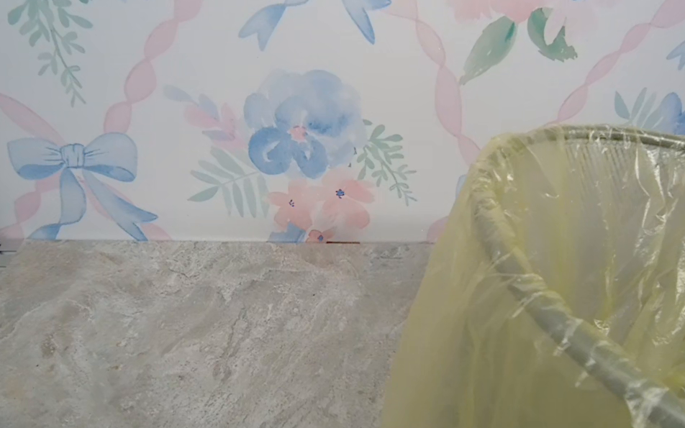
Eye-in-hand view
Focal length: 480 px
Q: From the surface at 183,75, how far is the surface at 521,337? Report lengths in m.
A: ~0.499 metres
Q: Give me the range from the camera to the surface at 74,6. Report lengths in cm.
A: ~50.6 centimetres
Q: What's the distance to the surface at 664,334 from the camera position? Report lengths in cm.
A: ~31.2 centimetres
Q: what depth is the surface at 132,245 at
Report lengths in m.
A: ~0.612 metres
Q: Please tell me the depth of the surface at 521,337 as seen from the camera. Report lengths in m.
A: ~0.163 metres
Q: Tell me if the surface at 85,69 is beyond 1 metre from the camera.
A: no
